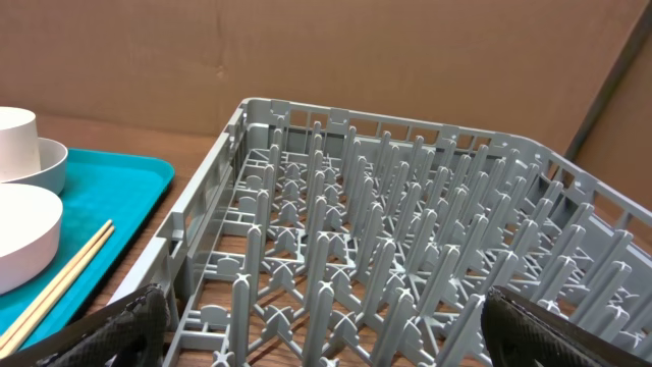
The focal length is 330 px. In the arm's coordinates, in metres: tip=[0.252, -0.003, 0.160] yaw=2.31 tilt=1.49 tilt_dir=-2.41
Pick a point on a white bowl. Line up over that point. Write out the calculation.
White bowl: pixel (31, 204)
Where the gripper would land: below the image
Error right in the image ≈ -0.264 m
Error up in the image ≈ 0.194 m
Image right, in the arm's axes = (cos(yaw), sin(yaw)) = (cos(2.31), sin(2.31)) = (-0.674, 0.739)
Image up, in the arm's axes = (-sin(yaw), cos(yaw)) = (-0.739, -0.674)
Move = error right * image right + error up * image up = -0.264 * (-0.674, 0.739) + 0.194 * (-0.739, -0.674) = (0.035, -0.326) m
New position = tip + move = (0.252, -0.003) + (0.035, -0.326) = (0.287, -0.329) m
Length of the move = sqrt(0.035^2 + (-0.326)^2) = 0.328 m
Already lined up (within 0.02 m)? 0.328 >= 0.02, so no
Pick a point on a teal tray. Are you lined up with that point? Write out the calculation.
Teal tray: pixel (116, 182)
Where the gripper would land: below the image
Error right in the image ≈ -0.250 m
Error up in the image ≈ 0.306 m
Image right, in the arm's axes = (cos(yaw), sin(yaw)) = (cos(2.31), sin(2.31)) = (-0.674, 0.739)
Image up, in the arm's axes = (-sin(yaw), cos(yaw)) = (-0.739, -0.674)
Move = error right * image right + error up * image up = -0.250 * (-0.674, 0.739) + 0.306 * (-0.739, -0.674) = (-0.058, -0.391) m
New position = tip + move = (0.252, -0.003) + (-0.058, -0.391) = (0.194, -0.394) m
Length of the move = sqrt((-0.058)^2 + (-0.391)^2) = 0.395 m
Lined up (within 0.02 m)? 0.395 >= 0.02, so no
